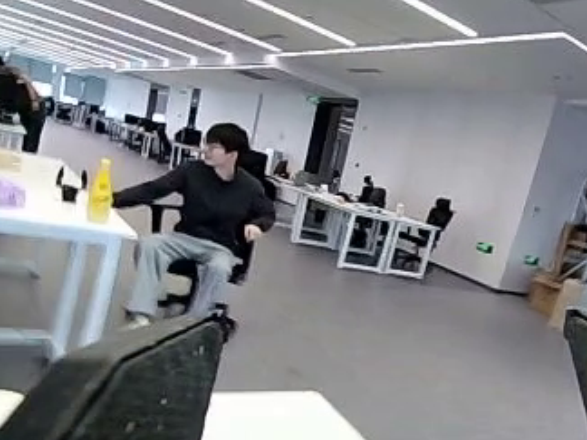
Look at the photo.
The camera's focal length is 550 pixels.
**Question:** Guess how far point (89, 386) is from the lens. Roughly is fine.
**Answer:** 67 mm

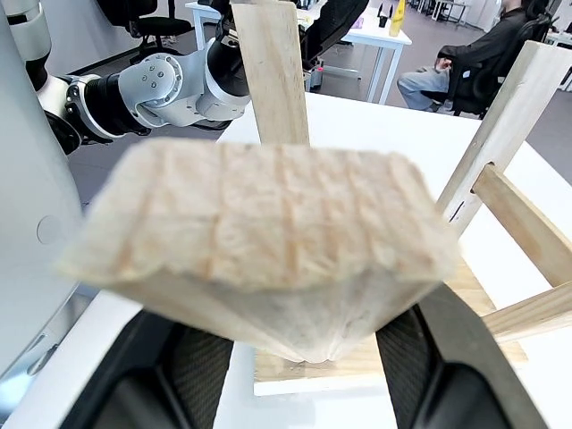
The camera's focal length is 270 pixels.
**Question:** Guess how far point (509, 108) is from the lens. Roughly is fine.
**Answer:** 199 mm

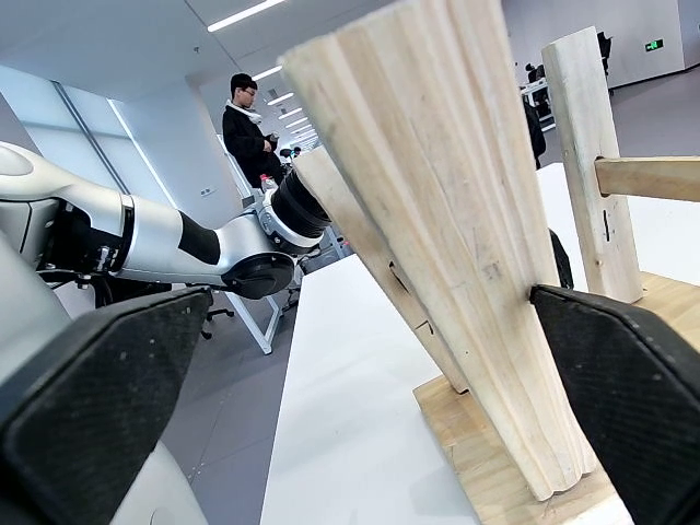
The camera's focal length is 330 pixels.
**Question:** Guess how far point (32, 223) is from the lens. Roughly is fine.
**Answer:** 218 mm

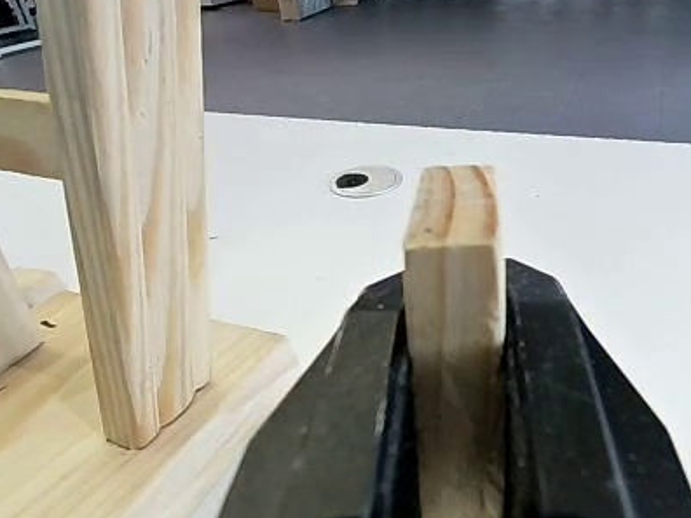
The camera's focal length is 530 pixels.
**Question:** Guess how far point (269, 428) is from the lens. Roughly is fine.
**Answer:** 63 mm

